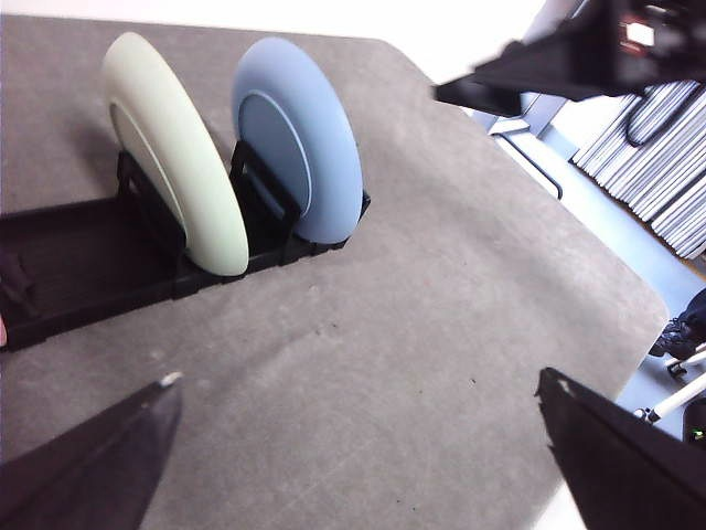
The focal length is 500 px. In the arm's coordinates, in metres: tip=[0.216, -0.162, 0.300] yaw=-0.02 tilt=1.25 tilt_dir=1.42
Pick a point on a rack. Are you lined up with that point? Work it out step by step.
Rack: at (77, 266)
Spot straight below the gripper: below the image
Error right in the image ≈ -0.157 m
Error up in the image ≈ 0.245 m
Image right, in the arm's axes = (cos(yaw), sin(yaw)) = (cos(-0.02), sin(-0.02)) = (1.000, -0.020)
Image up, in the arm's axes = (-sin(yaw), cos(yaw)) = (0.020, 1.000)
Move = error right × image right + error up × image up = -0.157 × (1.000, -0.020) + 0.245 × (0.020, 1.000) = (-0.152, 0.248) m
Target = tip + move = (0.216, -0.162) + (-0.152, 0.248) = (0.064, 0.086) m
Distance to move = √((-0.152)² + 0.248²) = 0.291 m
Lined up (within 0.02 m)? 0.291 ≥ 0.02, so no
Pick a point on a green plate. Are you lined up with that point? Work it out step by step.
Green plate: at (178, 155)
Spot straight below the gripper: below the image
Error right in the image ≈ -0.090 m
Error up in the image ≈ 0.218 m
Image right, in the arm's axes = (cos(yaw), sin(yaw)) = (cos(-0.02), sin(-0.02)) = (1.000, -0.020)
Image up, in the arm's axes = (-sin(yaw), cos(yaw)) = (0.020, 1.000)
Move = error right × image right + error up × image up = -0.090 × (1.000, -0.020) + 0.218 × (0.020, 1.000) = (-0.086, 0.220) m
Target = tip + move = (0.216, -0.162) + (-0.086, 0.220) = (0.130, 0.058) m
Distance to move = √((-0.086)² + 0.220²) = 0.236 m
Lined up (within 0.02 m)? 0.236 ≥ 0.02, so no
